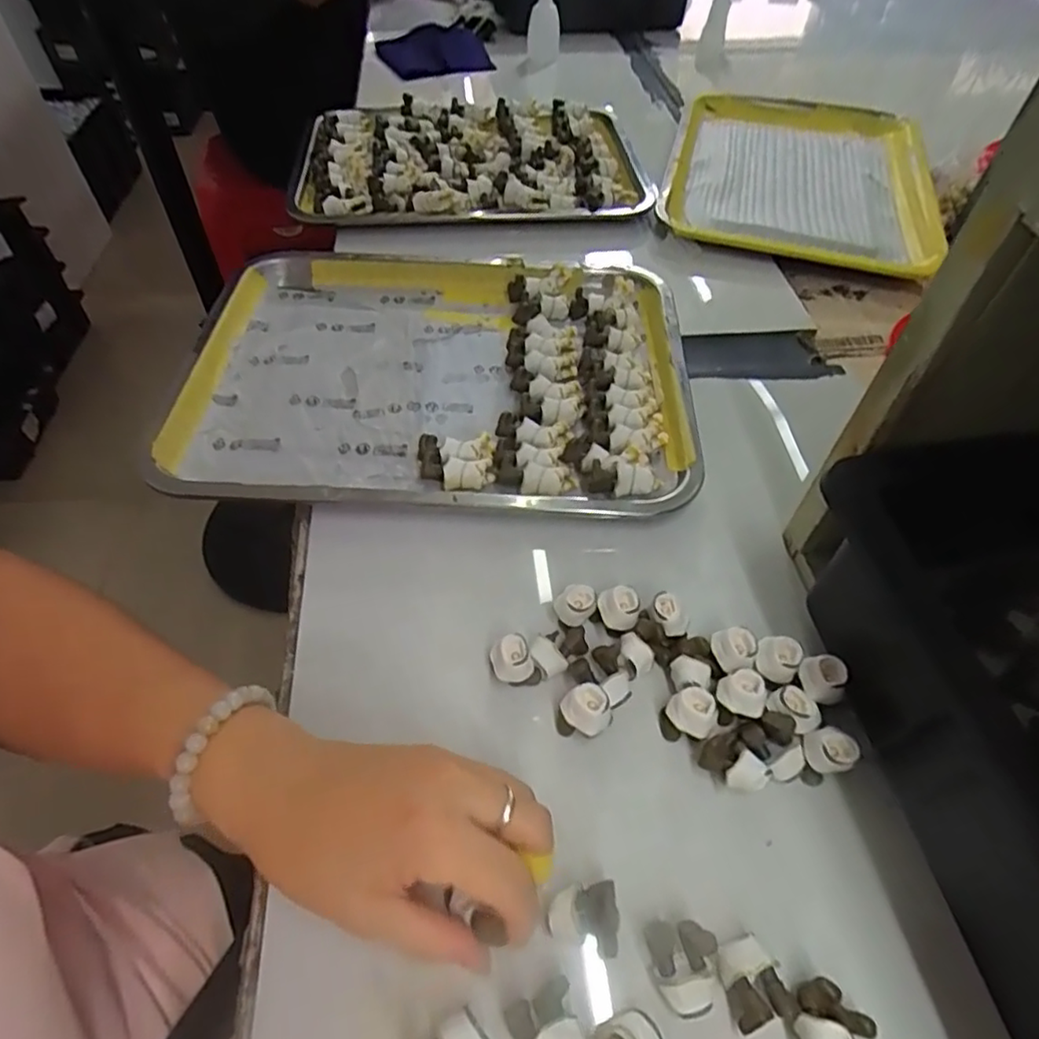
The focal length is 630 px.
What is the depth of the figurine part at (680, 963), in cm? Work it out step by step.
Opposite edges: (682, 919), (682, 1018)
Physical size ≈ 3.8 cm
Size in the image = 1018 − 919 = 99 px
Depth = focal length × physical size ÷ size in the image = 630 × 3.8 ÷ 99 = 24.2 cm
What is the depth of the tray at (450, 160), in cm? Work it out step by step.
Opposite edges: (292, 185), (652, 185)
Physical size ≈ 37.8 cm
Size in the image = 652 − 292 = 360 px
Depth = focal length × physical size ÷ size in the image = 630 × 37.8 ÷ 360 = 66.2 cm
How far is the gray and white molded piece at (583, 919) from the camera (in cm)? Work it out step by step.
Opposite edges: (606, 879), (606, 958)
Physical size ≈ 3.2 cm
Size in the image = 958 − 879 = 79 px
Depth = focal length × physical size ÷ size in the image = 630 × 3.2 ÷ 79 = 25.5 cm
